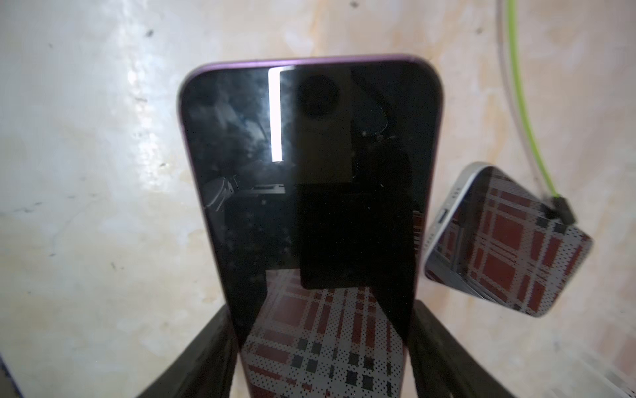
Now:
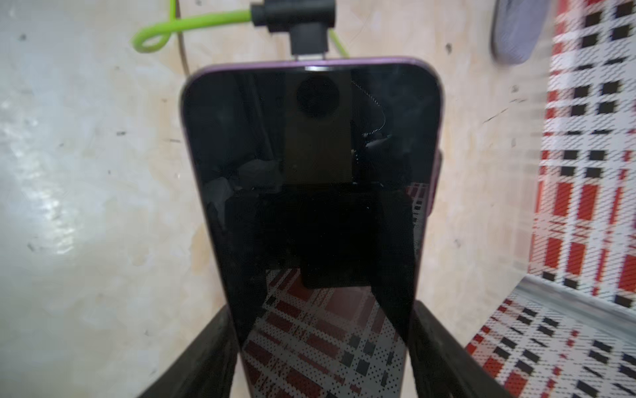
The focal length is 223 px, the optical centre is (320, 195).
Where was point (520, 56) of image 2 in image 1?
out of view
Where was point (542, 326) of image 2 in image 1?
out of view
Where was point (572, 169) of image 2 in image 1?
out of view
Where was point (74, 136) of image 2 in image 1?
[172, 154]
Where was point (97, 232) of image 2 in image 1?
[173, 260]
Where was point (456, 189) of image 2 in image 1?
[583, 281]
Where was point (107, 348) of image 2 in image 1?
[158, 371]
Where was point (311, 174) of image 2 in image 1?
moved
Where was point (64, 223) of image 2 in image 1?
[145, 246]
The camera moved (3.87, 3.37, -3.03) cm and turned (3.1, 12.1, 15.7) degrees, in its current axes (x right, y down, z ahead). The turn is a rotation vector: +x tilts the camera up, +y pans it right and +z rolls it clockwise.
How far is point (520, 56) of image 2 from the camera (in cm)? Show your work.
Match in image 1: out of view, so can't triangulate
Depth by eye ~ 26.9 cm
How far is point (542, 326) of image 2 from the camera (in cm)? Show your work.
Match in image 1: out of view, so can't triangulate
Depth by eye ~ 46.4 cm
